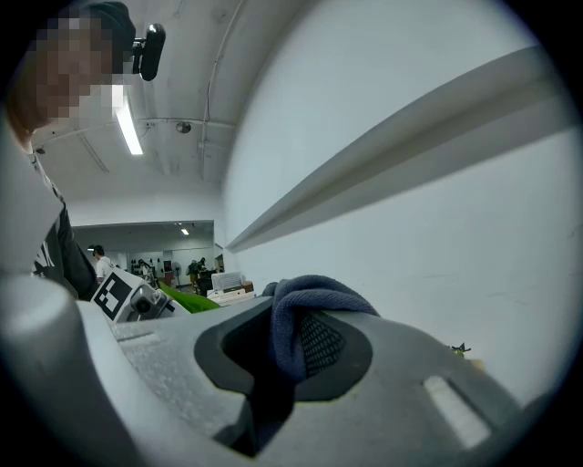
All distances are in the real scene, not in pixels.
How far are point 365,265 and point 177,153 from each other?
3312 millimetres

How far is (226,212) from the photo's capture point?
7.563 feet

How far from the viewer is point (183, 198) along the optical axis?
2.576 m

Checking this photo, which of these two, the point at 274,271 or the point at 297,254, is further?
the point at 274,271

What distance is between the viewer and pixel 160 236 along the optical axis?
4.238 m

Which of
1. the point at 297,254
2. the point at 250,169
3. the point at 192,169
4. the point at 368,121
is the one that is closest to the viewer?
the point at 368,121

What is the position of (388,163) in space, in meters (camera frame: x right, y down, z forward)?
(0.342, -0.232, 0.388)

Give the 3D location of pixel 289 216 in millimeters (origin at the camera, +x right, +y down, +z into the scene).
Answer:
(-1, -98, 929)

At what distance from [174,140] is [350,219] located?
2921 millimetres

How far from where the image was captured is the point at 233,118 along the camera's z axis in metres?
1.593

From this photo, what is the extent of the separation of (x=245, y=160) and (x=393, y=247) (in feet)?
4.441

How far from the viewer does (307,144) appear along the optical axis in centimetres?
49.8

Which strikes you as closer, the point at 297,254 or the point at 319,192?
the point at 319,192

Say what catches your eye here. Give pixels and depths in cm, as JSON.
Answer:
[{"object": "dark blue cloth", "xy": [312, 296], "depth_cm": 8.1}]

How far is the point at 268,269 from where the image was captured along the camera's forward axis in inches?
50.76

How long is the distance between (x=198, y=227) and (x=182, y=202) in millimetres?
2935

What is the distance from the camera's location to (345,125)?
34.7 cm

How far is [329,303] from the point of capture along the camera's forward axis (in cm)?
7.8
